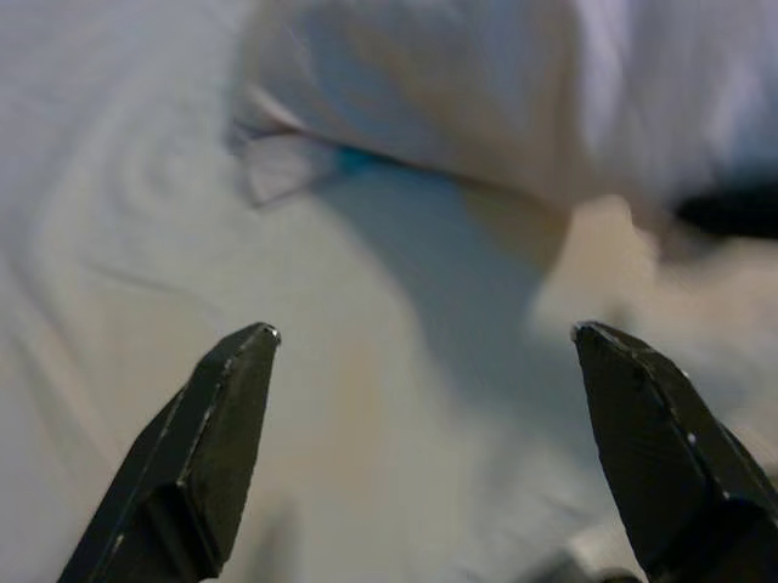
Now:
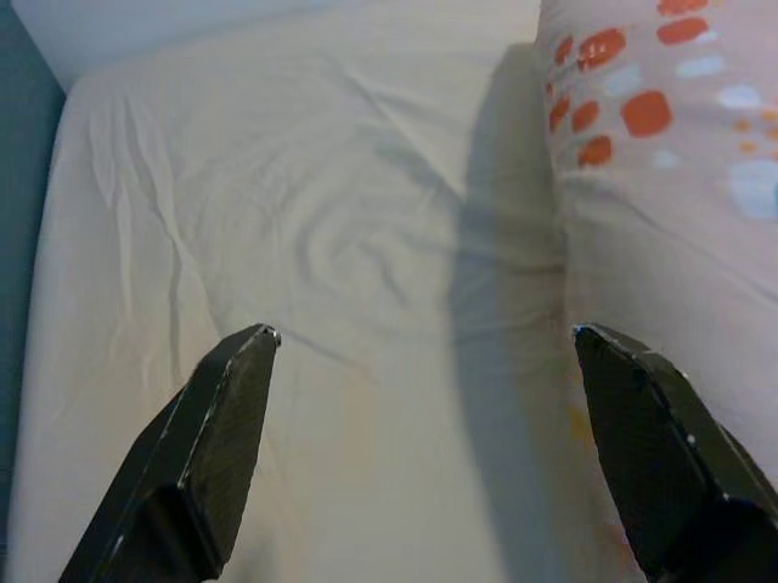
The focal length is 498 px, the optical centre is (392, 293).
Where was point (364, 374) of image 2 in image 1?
[195, 301]
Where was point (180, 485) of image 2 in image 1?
on the gripper
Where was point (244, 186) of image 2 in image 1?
[32, 101]
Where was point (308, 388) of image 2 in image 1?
[130, 326]
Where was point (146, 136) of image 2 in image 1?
out of view
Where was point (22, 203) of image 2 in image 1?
out of view
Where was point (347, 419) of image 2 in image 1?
[178, 353]
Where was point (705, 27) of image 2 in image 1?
out of view
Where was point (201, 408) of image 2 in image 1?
on the gripper
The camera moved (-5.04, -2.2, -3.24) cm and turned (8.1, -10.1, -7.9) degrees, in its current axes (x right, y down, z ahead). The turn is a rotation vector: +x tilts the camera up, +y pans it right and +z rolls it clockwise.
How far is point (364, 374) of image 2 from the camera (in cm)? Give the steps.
Match in image 1: (195, 301)
Lens distortion: small
Corrected for the turn = (195, 301) rotated by (-8.1, 10.1, 7.9) degrees = (285, 349)
Parallax in x = 285 − 364 = -79 px
Pixels from centre = 285 − 392 = -107 px
Depth = (focal length × move right − pixels from centre × move ahead) ÷ parallax = (498 × (-5.04) − (-107) × (-3.24)) ÷ (-79) = (-2509.92 − 346.68) ÷ (-79) = -2856.6 ÷ (-79) = 36.2 cm
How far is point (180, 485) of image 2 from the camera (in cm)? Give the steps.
Match in image 1: it moves with the camera, so can't triangulate
Estimated depth ≈ 6.5 cm
